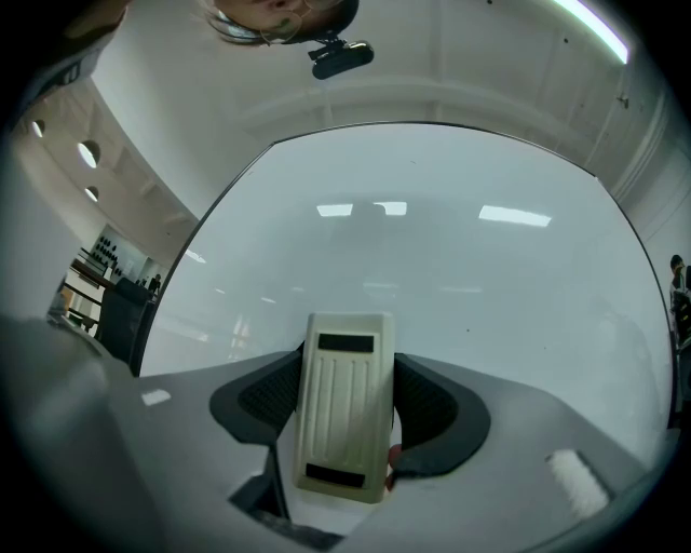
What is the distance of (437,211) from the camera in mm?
183

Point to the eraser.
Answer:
[343, 406]

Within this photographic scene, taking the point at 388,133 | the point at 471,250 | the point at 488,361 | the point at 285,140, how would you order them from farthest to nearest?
the point at 285,140 > the point at 388,133 > the point at 471,250 > the point at 488,361

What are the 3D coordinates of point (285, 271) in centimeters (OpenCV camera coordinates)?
(-7.1, -0.1, 18.6)

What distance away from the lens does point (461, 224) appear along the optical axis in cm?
16.8

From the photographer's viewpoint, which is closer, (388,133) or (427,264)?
(427,264)

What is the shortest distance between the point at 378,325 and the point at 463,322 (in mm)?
94

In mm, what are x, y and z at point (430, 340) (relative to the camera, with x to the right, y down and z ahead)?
(71, 58, 123)

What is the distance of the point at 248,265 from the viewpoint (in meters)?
0.206

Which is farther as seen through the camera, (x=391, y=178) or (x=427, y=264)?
(x=391, y=178)

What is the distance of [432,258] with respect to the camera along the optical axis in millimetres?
156

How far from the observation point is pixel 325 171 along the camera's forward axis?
0.283 meters

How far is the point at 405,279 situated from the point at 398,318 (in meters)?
0.039

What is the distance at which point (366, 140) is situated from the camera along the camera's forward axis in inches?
12.78

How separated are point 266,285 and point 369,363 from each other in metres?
0.154

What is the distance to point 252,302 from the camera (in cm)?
17.6

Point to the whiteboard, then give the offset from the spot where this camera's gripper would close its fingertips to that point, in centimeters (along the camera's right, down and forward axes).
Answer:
(432,238), offset (10.4, -9.2, 6.1)

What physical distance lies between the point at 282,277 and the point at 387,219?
14.4cm

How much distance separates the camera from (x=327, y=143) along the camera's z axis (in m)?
0.361
